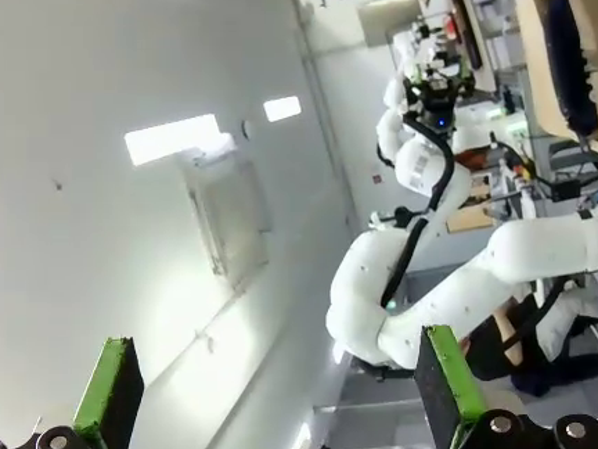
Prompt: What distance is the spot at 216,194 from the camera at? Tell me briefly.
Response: Close to 10.5 ft.

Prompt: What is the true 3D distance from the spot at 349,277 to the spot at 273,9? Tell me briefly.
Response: approx 16.1 ft

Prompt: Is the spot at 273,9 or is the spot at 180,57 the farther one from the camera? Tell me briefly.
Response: Probably the spot at 273,9.

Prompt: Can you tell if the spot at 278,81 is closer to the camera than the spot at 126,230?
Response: nope

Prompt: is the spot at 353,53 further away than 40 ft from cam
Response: nope

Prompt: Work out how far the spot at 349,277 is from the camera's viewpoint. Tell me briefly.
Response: About 3.4 ft from the camera.

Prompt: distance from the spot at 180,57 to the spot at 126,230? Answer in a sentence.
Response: The distance is about 4.5 ft.

